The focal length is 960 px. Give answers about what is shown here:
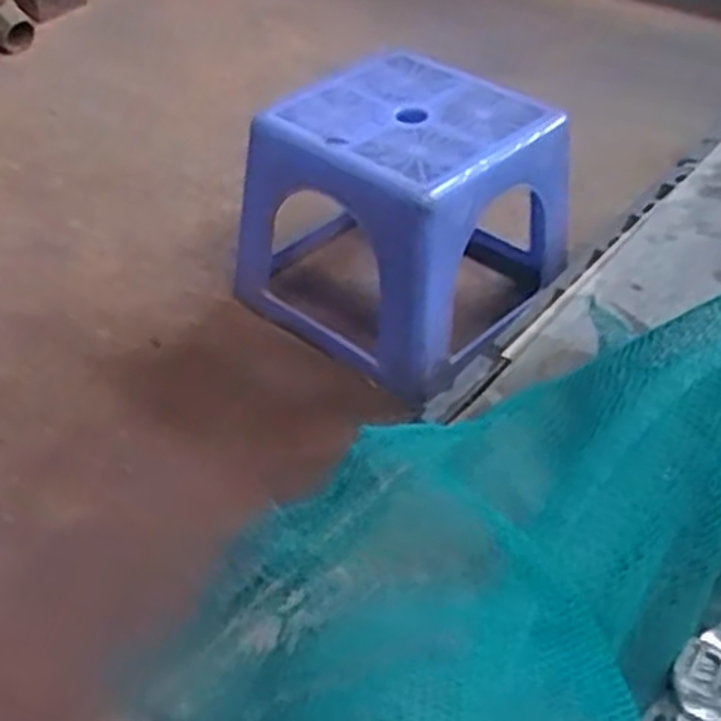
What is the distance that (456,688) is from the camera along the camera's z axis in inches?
13.10

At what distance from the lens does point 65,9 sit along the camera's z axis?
154.9 cm

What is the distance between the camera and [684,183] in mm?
923

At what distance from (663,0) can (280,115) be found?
101.4 cm

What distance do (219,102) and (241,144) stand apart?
0.471ft

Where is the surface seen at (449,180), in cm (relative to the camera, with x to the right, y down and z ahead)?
(7.3, -14.8, 78.8)

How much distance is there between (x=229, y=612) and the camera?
376 millimetres

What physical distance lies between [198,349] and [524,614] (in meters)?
0.629

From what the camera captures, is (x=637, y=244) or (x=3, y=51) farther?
(x=3, y=51)

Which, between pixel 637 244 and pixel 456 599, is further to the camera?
pixel 637 244

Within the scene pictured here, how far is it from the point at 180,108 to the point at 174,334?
0.492 metres

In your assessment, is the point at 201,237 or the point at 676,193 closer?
the point at 676,193

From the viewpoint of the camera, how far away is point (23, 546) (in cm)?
75.7

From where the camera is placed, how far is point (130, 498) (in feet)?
2.647

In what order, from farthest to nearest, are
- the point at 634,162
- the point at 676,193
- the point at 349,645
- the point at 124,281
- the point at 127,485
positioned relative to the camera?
the point at 634,162 > the point at 124,281 > the point at 676,193 > the point at 127,485 > the point at 349,645

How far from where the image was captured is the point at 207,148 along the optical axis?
3.970 feet

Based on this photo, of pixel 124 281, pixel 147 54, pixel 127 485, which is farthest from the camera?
pixel 147 54

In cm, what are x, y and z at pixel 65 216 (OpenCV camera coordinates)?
(-34.7, -16.9, 111.4)

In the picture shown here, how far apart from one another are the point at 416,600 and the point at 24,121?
113.8 cm

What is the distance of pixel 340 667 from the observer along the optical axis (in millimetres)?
346

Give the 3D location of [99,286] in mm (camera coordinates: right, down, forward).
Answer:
(-276, -78, 1006)

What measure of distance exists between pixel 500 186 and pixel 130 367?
1.262ft

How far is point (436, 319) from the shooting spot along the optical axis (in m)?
0.840
